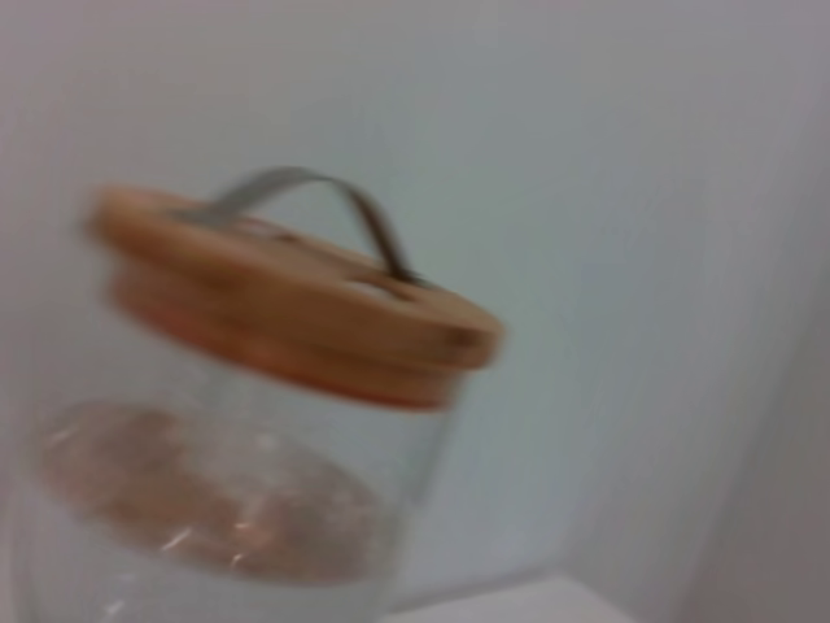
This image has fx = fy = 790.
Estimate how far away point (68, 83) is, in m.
0.352
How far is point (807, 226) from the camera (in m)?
0.959
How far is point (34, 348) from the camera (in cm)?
38.8
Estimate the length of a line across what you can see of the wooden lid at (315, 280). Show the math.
Physical span ~ 13.4 cm
Endpoints: (96, 207), (497, 341)
Apparent span = sqrt((497 - 96)**2 + (341 - 207)**2) = 423 px
